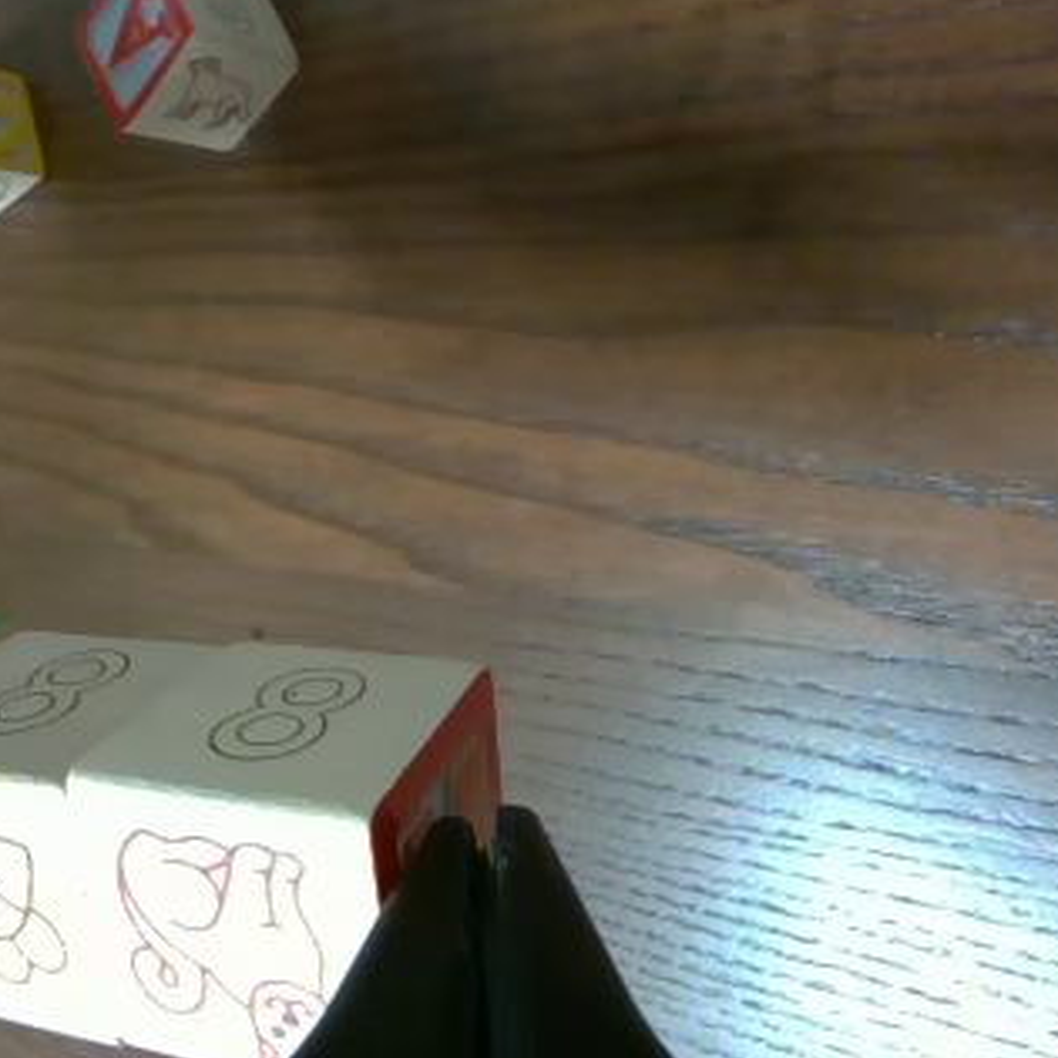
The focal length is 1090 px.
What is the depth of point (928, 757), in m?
0.174
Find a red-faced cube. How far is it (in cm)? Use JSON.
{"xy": [183, 38], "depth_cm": 21.4}
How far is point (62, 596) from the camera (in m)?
0.308
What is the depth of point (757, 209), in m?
0.181
